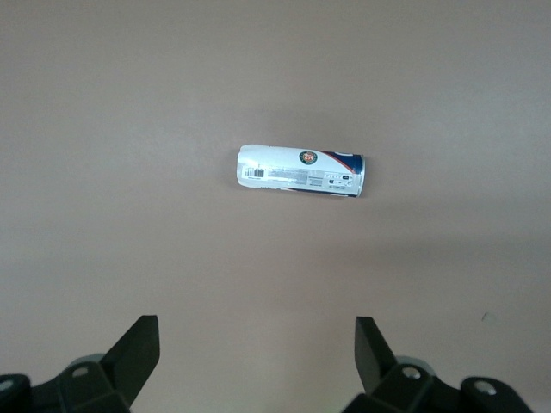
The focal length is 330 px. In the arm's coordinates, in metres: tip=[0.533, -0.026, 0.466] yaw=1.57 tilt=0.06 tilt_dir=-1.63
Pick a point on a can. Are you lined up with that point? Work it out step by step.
Can: at (264, 167)
Spot straight below the gripper: (288, 221)
Gap right in the image ≈ -0.035 m
Gap up in the image ≈ 0.100 m
Image right, in the arm's axes = (cos(yaw), sin(yaw)) = (cos(1.57), sin(1.57)) = (0.001, 1.000)
Image up, in the arm's axes = (-sin(yaw), cos(yaw)) = (-1.000, 0.001)
Move = gap right · image right + gap up · image up = -0.035 · (0.001, 1.000) + 0.100 · (-1.000, 0.001) = (-0.100, -0.035) m
Target = tip + move = (0.533, -0.026) + (-0.100, -0.035) = (0.433, -0.061) m
Distance to move = √((-0.100)² + (-0.035)²) = 0.106 m
Lined up (within 0.02 m)? 0.106 ≥ 0.02, so no
